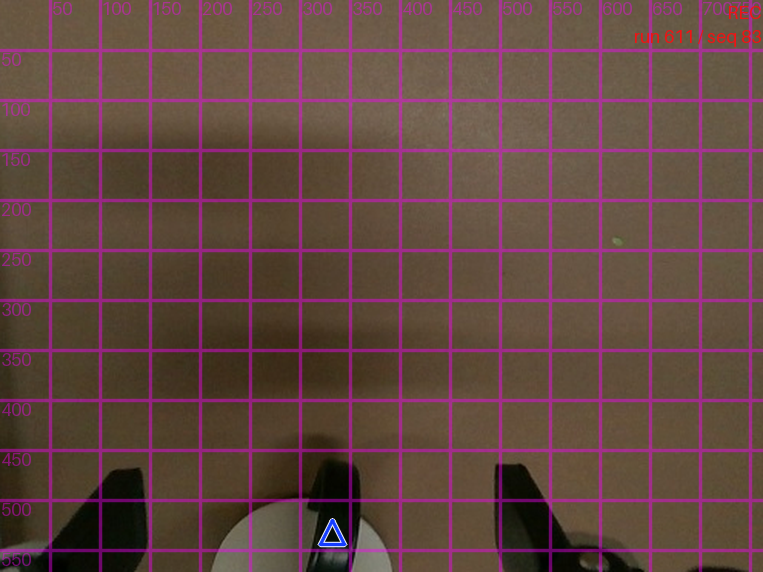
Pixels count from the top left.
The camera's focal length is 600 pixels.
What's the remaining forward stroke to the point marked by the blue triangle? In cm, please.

Approx. 4.7 centimetres

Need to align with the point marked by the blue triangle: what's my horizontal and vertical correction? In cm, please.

Right: 0.2 centimetres; down: 4.5 centimetres

